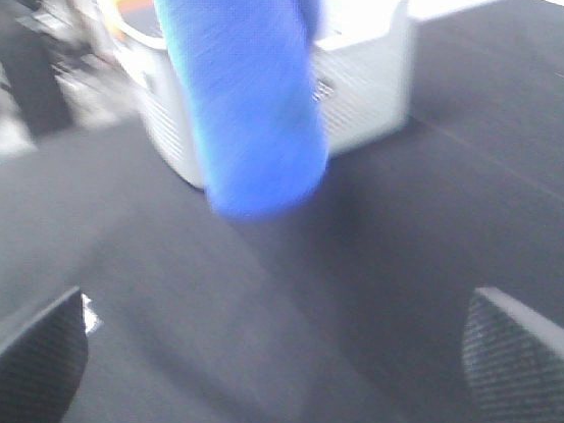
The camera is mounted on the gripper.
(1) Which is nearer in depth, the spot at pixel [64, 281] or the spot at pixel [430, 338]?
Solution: spot at pixel [430, 338]
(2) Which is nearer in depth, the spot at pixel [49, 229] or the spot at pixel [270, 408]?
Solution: spot at pixel [270, 408]
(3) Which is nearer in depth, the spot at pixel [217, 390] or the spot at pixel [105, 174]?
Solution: spot at pixel [217, 390]
